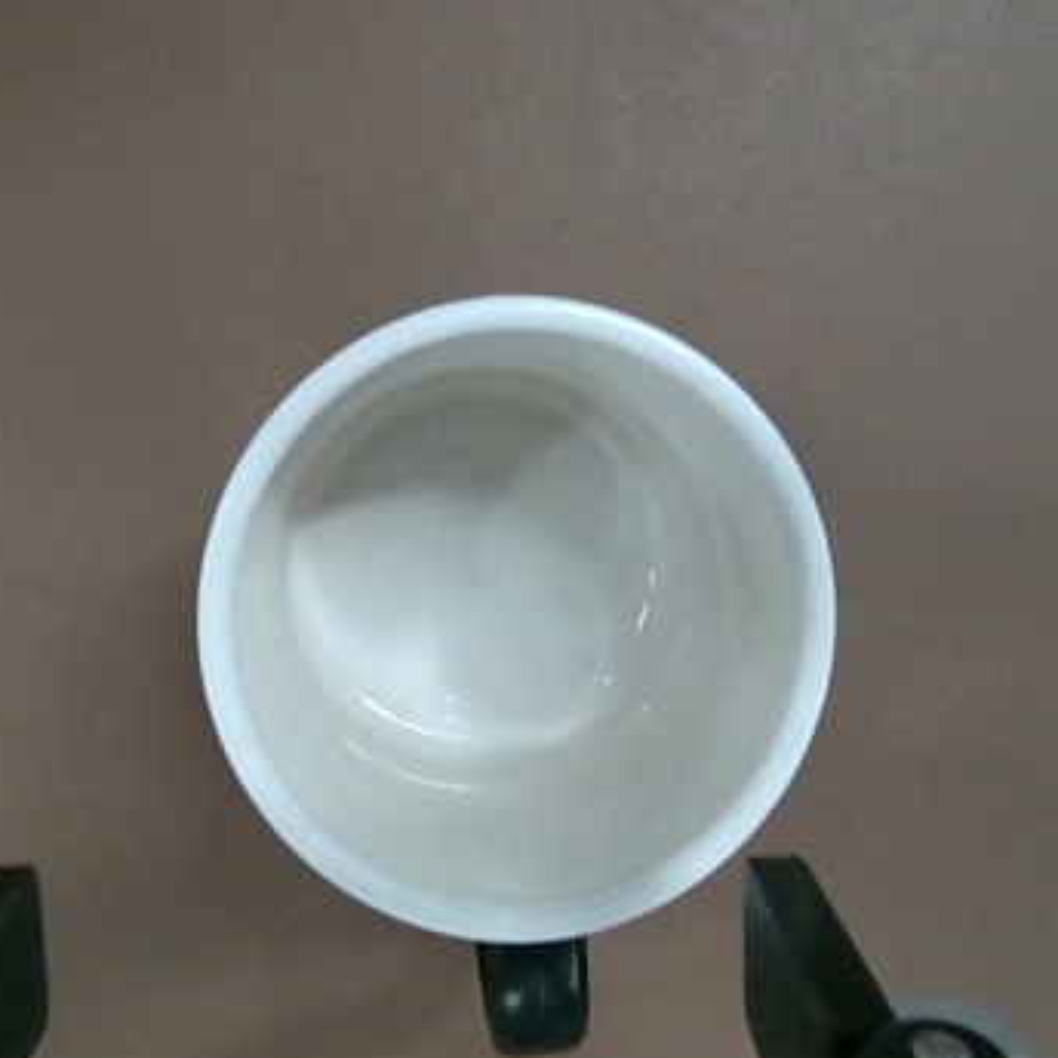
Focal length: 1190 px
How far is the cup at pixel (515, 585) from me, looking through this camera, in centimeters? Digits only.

24.7

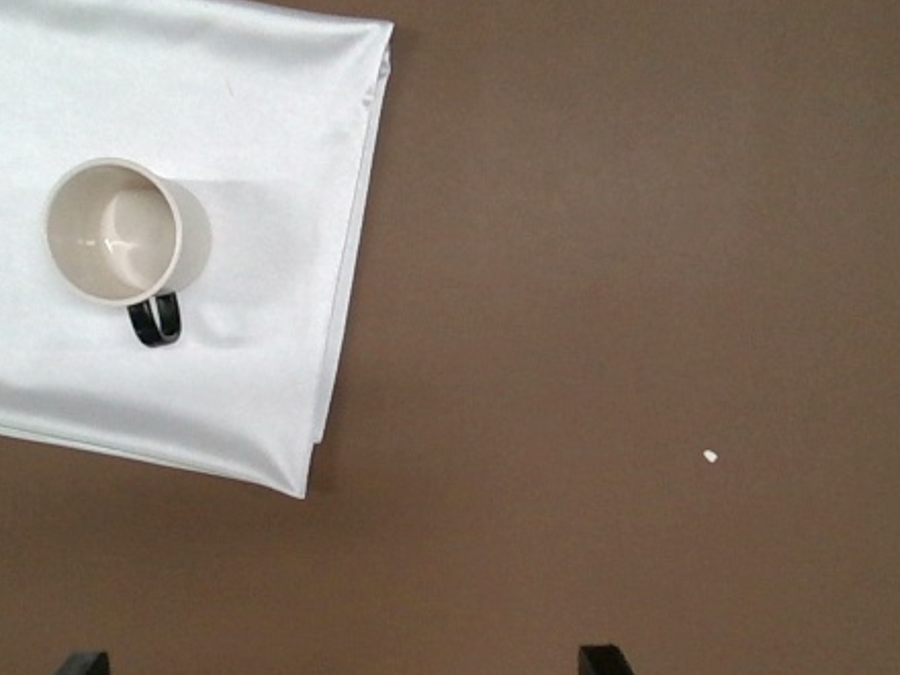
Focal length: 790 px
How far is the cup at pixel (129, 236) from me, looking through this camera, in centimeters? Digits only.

59.2

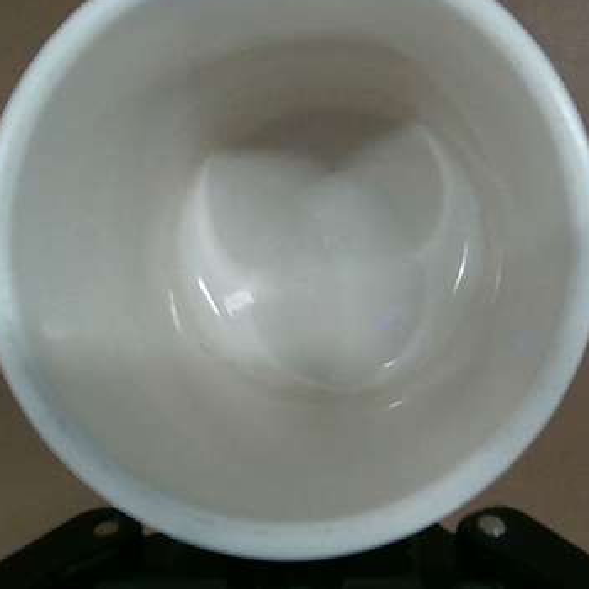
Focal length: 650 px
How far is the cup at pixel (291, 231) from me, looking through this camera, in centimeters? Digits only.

17.2

